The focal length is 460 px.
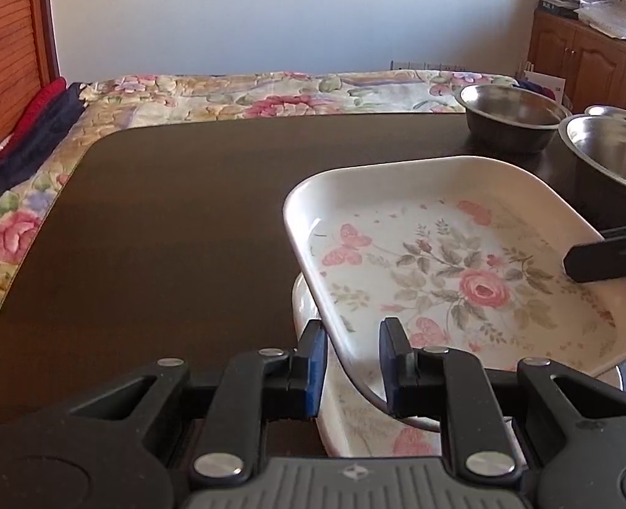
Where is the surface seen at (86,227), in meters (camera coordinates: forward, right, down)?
(0.331, -0.179, -0.019)

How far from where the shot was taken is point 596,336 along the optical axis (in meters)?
0.17

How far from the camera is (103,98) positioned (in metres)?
1.20

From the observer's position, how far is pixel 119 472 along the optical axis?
0.190 feet

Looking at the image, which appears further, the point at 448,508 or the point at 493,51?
the point at 493,51

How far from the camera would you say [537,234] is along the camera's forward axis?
0.22 metres

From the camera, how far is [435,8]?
6.419 ft

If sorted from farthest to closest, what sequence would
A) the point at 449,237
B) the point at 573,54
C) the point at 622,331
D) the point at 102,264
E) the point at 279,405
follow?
the point at 573,54 → the point at 102,264 → the point at 449,237 → the point at 622,331 → the point at 279,405

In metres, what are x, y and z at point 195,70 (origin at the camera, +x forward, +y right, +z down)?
(2.049, -0.581, -0.870)

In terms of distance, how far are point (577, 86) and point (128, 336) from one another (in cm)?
214.4

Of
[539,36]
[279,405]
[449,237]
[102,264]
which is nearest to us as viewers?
[279,405]

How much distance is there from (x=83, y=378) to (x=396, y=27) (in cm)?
219.1

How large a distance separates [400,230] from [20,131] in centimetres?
106.3

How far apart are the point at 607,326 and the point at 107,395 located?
194mm

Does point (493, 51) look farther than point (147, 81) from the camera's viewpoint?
Yes

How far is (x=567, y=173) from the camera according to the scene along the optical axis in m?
0.41

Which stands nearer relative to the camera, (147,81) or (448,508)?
(448,508)

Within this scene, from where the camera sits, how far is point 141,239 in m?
0.32

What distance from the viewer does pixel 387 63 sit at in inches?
83.35

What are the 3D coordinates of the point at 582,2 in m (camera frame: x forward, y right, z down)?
(1.614, 1.217, -1.149)

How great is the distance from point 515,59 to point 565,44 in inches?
15.03

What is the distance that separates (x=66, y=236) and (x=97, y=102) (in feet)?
3.40

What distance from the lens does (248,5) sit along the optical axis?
1.89m
